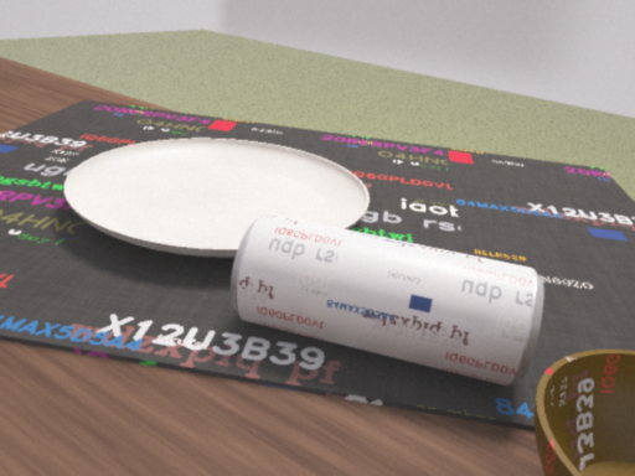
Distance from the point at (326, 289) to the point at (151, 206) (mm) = 186
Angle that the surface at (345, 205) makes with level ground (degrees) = 23
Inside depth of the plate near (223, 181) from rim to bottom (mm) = 15
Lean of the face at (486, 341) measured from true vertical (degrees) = 11
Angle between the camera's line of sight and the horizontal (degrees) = 26
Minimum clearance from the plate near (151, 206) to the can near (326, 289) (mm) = 10
